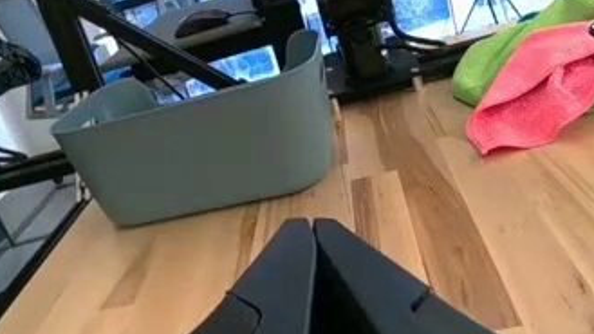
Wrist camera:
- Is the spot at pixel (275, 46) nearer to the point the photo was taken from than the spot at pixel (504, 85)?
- nope
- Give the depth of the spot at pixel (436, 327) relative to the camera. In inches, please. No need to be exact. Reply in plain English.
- In this image, the depth of the spot at pixel (436, 327) is roughly 3 in.
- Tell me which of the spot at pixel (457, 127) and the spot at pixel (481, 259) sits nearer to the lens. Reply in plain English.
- In the depth comparison of the spot at pixel (457, 127) and the spot at pixel (481, 259), the closer one is the spot at pixel (481, 259).
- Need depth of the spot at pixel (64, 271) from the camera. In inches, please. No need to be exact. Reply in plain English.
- The picture puts the spot at pixel (64, 271) at a depth of 22 in.
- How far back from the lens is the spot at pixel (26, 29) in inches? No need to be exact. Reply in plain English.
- The picture puts the spot at pixel (26, 29) at a depth of 119 in.
